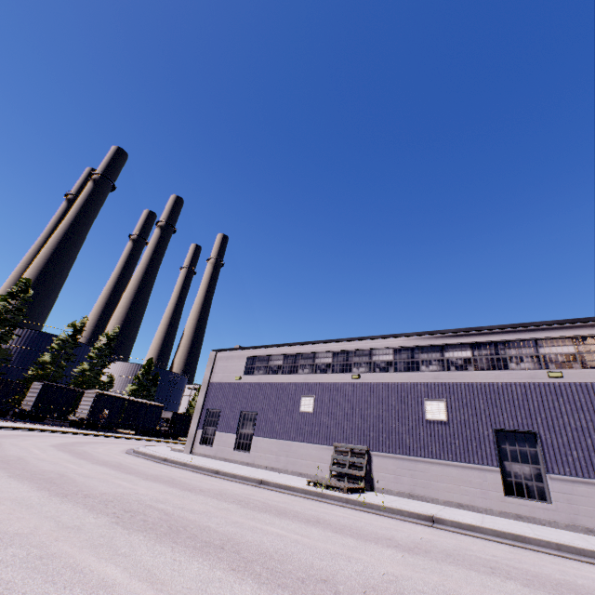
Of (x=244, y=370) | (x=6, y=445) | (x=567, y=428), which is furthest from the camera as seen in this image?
(x=244, y=370)

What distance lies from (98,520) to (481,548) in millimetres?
8748

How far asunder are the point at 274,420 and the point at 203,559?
15.2 meters

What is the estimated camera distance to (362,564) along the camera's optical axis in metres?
5.12

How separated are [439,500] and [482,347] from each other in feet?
23.8

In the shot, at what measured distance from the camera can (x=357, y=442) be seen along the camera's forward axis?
620 inches

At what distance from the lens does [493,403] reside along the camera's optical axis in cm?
1336

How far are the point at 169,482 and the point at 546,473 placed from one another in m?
14.1

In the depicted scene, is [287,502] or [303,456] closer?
[287,502]

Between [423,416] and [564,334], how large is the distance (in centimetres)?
714

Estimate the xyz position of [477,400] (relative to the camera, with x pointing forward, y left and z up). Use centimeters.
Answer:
(1373, -830, -474)

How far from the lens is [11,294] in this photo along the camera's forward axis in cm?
4425

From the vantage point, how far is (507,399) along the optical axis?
518 inches

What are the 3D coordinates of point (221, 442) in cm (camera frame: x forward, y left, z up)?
(2064, 526, -1003)

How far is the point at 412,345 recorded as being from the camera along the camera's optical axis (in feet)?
54.0

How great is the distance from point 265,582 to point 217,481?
9.97m

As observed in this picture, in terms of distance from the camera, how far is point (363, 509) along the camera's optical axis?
10.3m

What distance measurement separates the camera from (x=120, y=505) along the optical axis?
6.69 metres

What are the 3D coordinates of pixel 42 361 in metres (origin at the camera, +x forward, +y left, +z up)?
(43.72, 37.50, -9.36)

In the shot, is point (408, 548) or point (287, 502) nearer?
point (408, 548)

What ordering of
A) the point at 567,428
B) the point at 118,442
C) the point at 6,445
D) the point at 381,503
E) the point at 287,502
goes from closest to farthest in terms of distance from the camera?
the point at 287,502 < the point at 381,503 < the point at 567,428 < the point at 6,445 < the point at 118,442

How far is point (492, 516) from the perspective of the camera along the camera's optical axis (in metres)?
11.6
